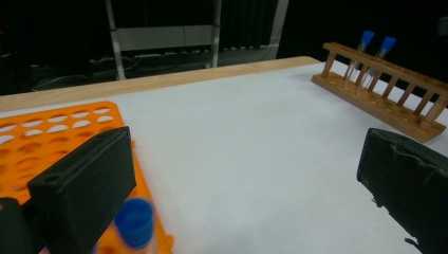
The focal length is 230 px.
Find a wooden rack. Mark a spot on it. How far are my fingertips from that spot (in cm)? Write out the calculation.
Where the fingertips would meet: at (243, 142), depth ≈ 11.4 cm
Wooden rack: at (418, 125), depth ≈ 37.5 cm
Forward = object depth − fingertip depth = 37.5 − 11.4 = 26.1 cm
Right of the fingertips ≈ 31.1 cm
Down from the fingertips ≈ -1.1 cm
Total distance = √(forward² + right² + down²) = √(26.1² + 31.1² + (-1.1)²) = 40.6 cm
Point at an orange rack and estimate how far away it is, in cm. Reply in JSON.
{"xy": [41, 134], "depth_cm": 23.0}
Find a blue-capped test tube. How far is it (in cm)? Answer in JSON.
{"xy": [368, 34], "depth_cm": 40.3}
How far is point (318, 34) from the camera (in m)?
1.266
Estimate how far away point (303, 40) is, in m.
1.369
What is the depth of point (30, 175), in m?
0.190
